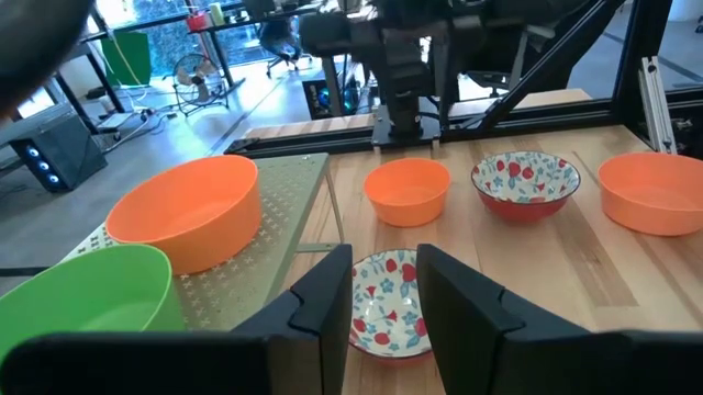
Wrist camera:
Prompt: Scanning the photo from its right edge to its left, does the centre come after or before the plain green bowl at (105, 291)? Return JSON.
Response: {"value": "before"}

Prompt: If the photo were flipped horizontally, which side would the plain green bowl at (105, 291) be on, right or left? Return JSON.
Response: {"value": "right"}

